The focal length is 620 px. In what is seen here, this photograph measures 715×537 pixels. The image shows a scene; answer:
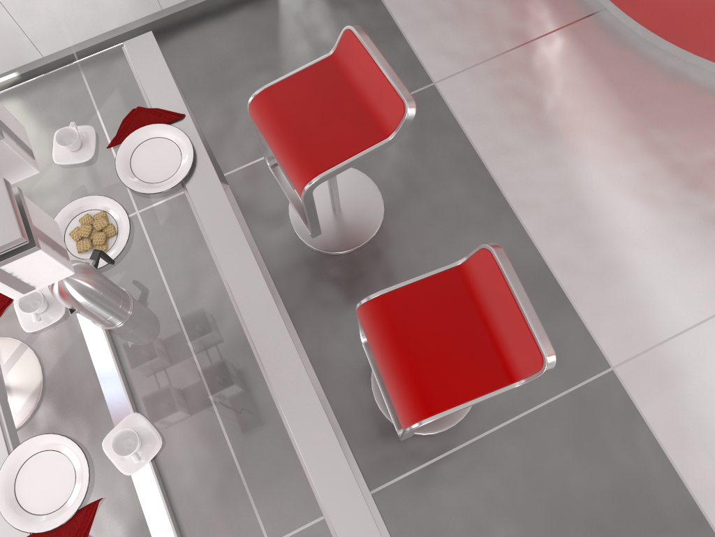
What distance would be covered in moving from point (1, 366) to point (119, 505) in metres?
0.46

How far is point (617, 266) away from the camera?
102 inches

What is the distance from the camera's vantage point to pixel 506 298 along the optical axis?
5.63 feet

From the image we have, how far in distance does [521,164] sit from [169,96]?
162 cm

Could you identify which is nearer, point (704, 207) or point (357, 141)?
point (357, 141)

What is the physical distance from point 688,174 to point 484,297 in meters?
1.52

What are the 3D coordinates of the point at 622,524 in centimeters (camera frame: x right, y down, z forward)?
(97, 94, 227)

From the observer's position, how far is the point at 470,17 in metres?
3.04

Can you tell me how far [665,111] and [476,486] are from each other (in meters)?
1.88

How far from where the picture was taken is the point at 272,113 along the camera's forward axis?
2.04m

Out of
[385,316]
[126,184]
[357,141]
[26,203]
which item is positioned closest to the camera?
[26,203]

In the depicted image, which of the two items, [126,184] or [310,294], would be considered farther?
[310,294]

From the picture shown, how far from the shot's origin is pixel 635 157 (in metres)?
2.76

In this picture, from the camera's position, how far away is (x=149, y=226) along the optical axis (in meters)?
1.63

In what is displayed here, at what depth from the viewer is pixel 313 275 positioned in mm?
2630

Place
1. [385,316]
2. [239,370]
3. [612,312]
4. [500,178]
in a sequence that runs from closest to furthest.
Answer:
1. [239,370]
2. [385,316]
3. [612,312]
4. [500,178]

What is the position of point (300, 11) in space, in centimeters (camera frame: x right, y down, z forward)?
(-28, -128, 309)

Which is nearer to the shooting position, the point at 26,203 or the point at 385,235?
the point at 26,203

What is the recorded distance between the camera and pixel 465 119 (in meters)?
2.86

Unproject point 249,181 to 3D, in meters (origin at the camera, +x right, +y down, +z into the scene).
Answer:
(-0.49, -0.39, 2.79)

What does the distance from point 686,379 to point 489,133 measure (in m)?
1.32

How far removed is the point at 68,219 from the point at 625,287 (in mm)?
2104

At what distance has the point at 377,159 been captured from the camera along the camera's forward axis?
9.20 feet
